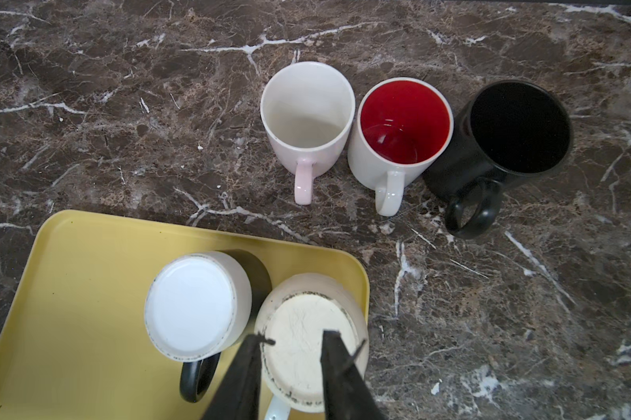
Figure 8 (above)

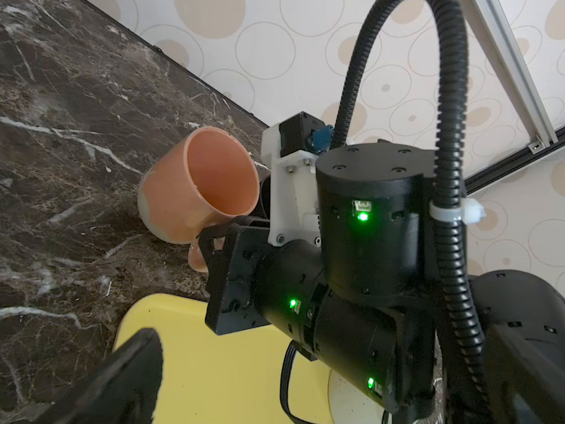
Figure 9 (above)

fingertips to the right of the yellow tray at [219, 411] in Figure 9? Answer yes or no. yes
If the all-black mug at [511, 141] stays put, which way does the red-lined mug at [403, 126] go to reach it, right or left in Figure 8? right
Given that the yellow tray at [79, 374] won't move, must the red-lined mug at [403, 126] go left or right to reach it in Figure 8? left
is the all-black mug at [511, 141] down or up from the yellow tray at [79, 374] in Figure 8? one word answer up
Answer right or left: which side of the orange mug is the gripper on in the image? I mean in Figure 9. right
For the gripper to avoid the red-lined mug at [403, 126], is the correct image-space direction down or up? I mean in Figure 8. down
